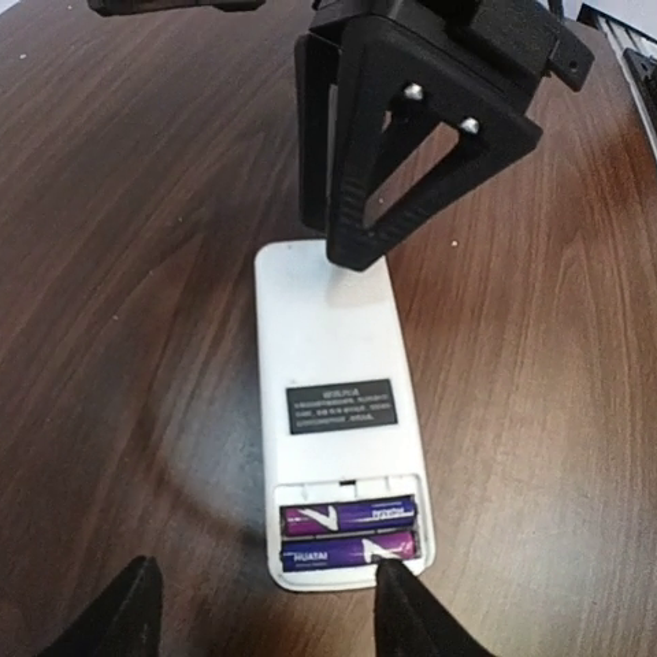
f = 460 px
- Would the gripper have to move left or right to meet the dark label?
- Right.
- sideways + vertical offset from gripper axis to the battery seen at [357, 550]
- Right: 2.9 centimeters and down: 2.9 centimeters.
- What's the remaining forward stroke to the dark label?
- 6.7 centimeters.
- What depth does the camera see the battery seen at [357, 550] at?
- 13.5 centimeters.
